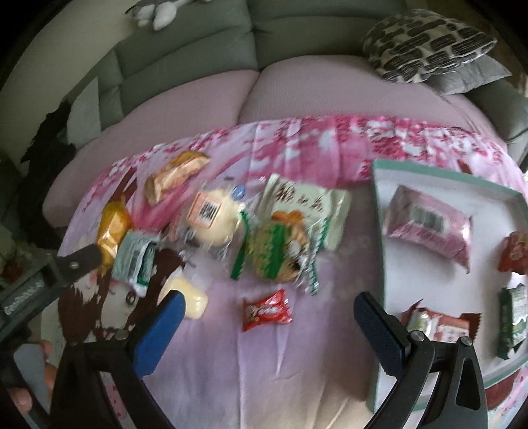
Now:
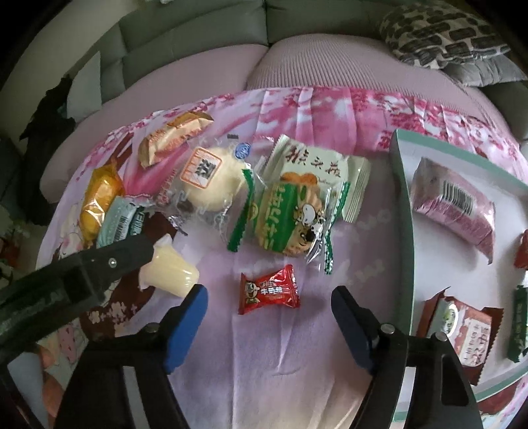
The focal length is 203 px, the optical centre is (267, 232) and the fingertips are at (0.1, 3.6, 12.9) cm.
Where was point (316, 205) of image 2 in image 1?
[301, 239]
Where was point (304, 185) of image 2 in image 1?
[290, 224]
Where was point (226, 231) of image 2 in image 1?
[228, 264]
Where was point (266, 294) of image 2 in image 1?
[264, 313]
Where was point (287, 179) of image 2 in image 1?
[277, 218]
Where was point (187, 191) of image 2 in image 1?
[193, 231]
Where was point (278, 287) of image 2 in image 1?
[273, 308]
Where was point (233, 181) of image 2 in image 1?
[232, 220]
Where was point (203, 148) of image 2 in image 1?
[205, 193]
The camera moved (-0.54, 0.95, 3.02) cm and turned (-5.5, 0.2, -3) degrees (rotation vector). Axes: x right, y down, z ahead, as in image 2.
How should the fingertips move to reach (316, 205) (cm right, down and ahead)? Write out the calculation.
Match in image 1: (301, 239)
Lens distortion: small
With the camera's turn undone = (301, 239) rotated by (5.5, -0.2, 3) degrees = (300, 221)
Disparity in x = 300 - 316 = -16 px
Pixels from centre = 300 - 267 = 33 px
Depth = (focal length * move right - pixels from centre * move ahead) / disparity = (203 * (-0.54) - 33 * 3.02) / (-16) = (-109.62 - 99.66) / (-16) = -209.28 / (-16) = 13.1 cm
Right of the camera = (x - centre x) * depth / focal length = (316 - 267) * 13.1 / 203 = 3.2 cm
Down from the camera = (y - centre y) * depth / focal length = (205 - 232) * 13.1 / 203 = -1.7 cm
Offset = (right, down, depth) - fingertips = (3.2, -1.7, 13.1) - (0.1, 3.6, 12.9) = (3.1, -5.3, 0.2) cm
Would closing now pinch that exact spot? no
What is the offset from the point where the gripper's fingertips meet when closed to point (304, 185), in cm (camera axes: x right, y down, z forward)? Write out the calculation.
Match in image 1: (290, 224)
Lens distortion: small
With the camera's turn undone = (290, 224) rotated by (5.5, -0.2, 3) degrees = (290, 206)
Disparity in y = 206 - 185 = 21 px
Pixels from centre = 206 - 232 = -26 px
Depth = (focal length * move down - pixels from centre * move ahead) / disparity = (203 * 0.95 - (-26) * 3.02) / 21 = (192.85 - (-78.52)) / 21 = 271.37 / 21 = 12.9 cm
Right of the camera = (x - centre x) * depth / focal length = (304 - 267) * 12.9 / 203 = 2.4 cm
Down from the camera = (y - centre y) * depth / focal length = (185 - 232) * 12.9 / 203 = -3.0 cm
Offset = (right, down, depth) - fingertips = (2.4, -3.0, 12.9) - (0.1, 3.6, 12.9) = (2.3, -6.6, 0.0) cm
Would closing now pinch that exact spot? no
